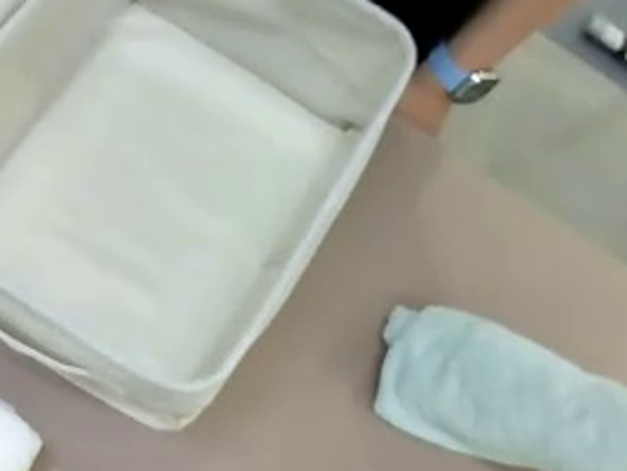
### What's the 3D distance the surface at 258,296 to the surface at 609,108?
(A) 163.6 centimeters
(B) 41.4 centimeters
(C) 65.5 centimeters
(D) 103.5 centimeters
(A) 163.6 centimeters

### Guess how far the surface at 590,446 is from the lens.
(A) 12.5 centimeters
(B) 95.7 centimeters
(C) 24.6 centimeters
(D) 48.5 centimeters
(D) 48.5 centimeters

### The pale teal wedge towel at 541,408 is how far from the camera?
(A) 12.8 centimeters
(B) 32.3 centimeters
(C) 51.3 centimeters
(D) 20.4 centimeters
(C) 51.3 centimeters

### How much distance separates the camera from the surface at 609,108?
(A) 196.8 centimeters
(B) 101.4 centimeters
(A) 196.8 centimeters

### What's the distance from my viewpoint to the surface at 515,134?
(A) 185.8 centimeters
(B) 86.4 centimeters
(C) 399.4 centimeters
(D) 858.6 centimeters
(A) 185.8 centimeters

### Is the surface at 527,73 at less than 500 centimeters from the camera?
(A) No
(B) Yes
(B) Yes

